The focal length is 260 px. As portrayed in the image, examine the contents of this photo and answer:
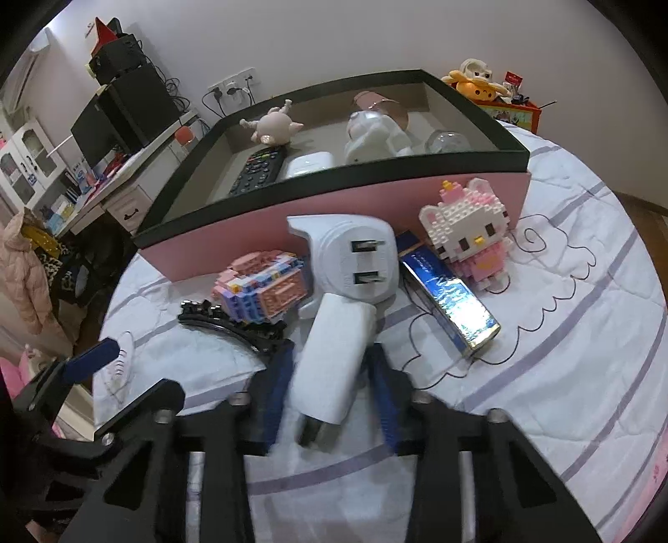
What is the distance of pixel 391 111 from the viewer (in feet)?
0.63

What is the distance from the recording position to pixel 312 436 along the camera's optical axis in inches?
4.21

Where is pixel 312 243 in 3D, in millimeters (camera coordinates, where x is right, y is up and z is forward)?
(-8, 19, 113)

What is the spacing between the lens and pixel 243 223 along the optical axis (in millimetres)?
145

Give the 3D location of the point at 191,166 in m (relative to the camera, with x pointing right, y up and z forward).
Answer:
(-0.151, 0.132, 0.230)

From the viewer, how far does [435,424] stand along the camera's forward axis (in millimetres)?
65

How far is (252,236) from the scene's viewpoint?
0.505ft

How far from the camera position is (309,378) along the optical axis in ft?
0.31

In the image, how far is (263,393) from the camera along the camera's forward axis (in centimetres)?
8.6

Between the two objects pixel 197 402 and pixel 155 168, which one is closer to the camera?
pixel 197 402

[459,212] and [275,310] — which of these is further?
[275,310]

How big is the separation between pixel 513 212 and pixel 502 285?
0.161 ft

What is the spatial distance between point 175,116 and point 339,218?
124.6 cm

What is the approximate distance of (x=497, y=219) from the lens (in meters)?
0.10

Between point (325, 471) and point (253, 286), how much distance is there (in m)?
0.10

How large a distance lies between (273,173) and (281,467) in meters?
0.23

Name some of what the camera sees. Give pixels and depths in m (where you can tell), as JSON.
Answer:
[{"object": "pink box", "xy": [417, 200], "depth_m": 0.126}, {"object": "bed cover", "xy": [563, 376]}]

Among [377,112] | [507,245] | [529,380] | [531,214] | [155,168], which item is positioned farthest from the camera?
[155,168]
